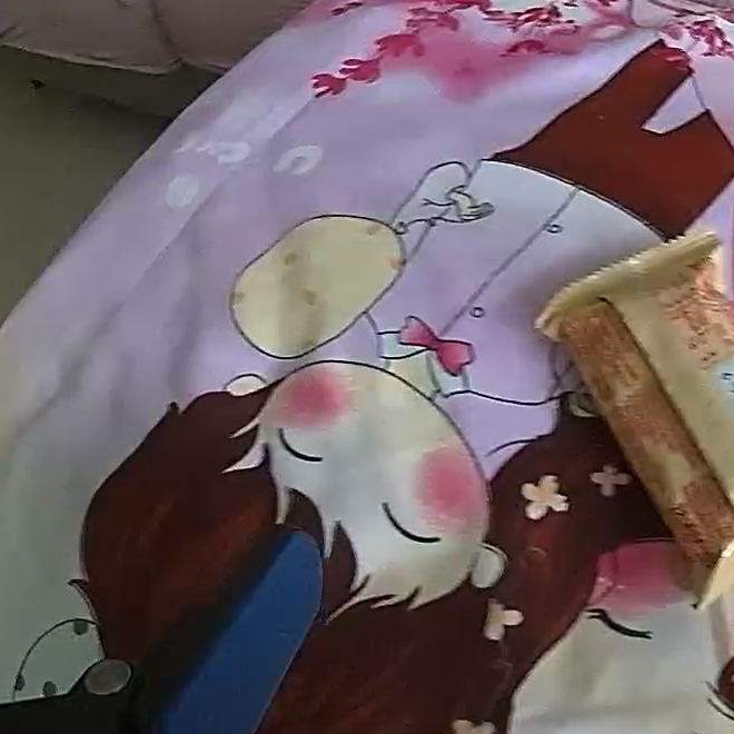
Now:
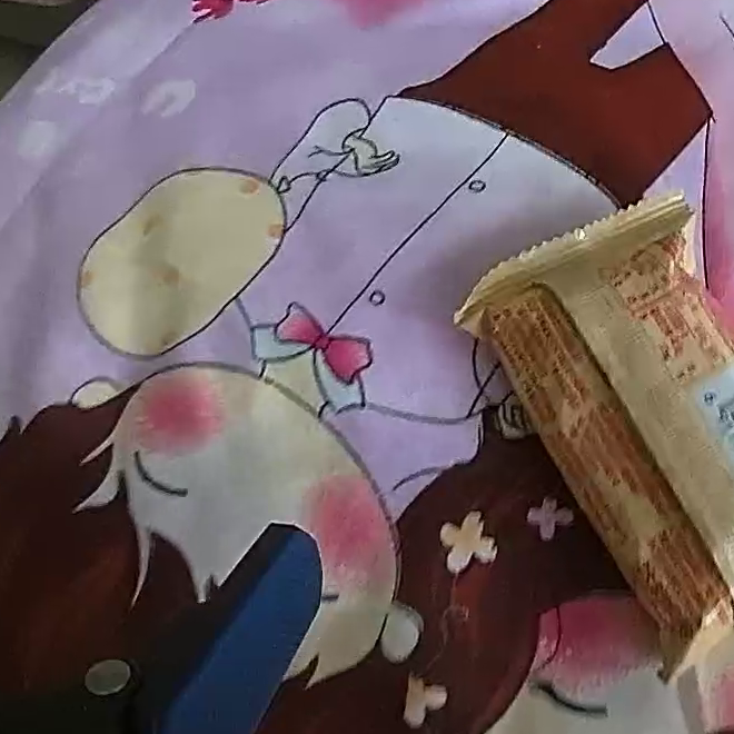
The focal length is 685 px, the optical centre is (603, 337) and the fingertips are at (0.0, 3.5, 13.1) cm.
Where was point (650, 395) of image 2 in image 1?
[681, 376]
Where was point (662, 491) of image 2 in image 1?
[692, 448]
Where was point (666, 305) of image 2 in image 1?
[694, 308]
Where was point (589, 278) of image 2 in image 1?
[637, 291]
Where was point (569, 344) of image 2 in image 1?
[623, 340]
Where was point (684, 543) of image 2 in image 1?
[709, 489]
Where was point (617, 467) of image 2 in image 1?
[658, 432]
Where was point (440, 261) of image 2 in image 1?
[527, 284]
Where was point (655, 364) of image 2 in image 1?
[685, 352]
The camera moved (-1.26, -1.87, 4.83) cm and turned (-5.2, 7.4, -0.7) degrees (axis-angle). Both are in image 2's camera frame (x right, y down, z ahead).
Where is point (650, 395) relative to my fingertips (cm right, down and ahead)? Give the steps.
Same point in image 1: (681, 376)
Lens distortion: small
Without the rotation = (681, 376) rotated by (5.2, -7.4, 0.7) degrees = (592, 314)
Disparity in y = 314 - 395 = -81 px
Pixels from centre = 314 - 337 = -23 px
Depth = (focal length · move down - pixels from centre · move ahead) / disparity = (685 · (-1.87) - (-23) · 4.83) / (-81) = (-1280.95 - (-111.09)) / (-81) = -1169.86 / (-81) = 14.4 cm
Right of the camera = (x - centre x) · depth / focal length = (650 - 603) · 14.4 / 685 = 1.0 cm
Down from the camera = (y - centre y) · depth / focal length = (395 - 337) · 14.4 / 685 = 1.2 cm
Offset = (right, down, depth) - fingertips = (1.0, 1.2, 14.4) - (0.0, 3.5, 13.1) = (1.0, -2.3, 1.3) cm
Between the fingers? no
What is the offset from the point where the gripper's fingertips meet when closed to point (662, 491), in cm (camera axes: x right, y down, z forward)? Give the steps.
Same point in image 1: (692, 448)
Lens distortion: small
Without the rotation = (692, 448) rotated by (5.2, -7.4, 0.7) degrees = (602, 385)
Disparity in y = 385 - 491 = -106 px
Pixels from centre = 385 - 337 = 48 px
Depth = (focal length · move down - pixels from centre · move ahead) / disparity = (685 · (-1.87) - 48 · 4.83) / (-106) = (-1280.95 - 231.84) / (-106) = -1512.79 / (-106) = 14.3 cm
Right of the camera = (x - centre x) · depth / focal length = (662 - 603) · 14.3 / 685 = 1.2 cm
Down from the camera = (y - centre y) · depth / focal length = (491 - 337) · 14.3 / 685 = 3.2 cm
Offset = (right, down, depth) - fingertips = (1.2, 3.2, 14.3) - (0.0, 3.5, 13.1) = (1.2, -0.3, 1.2) cm
Between the fingers? maybe
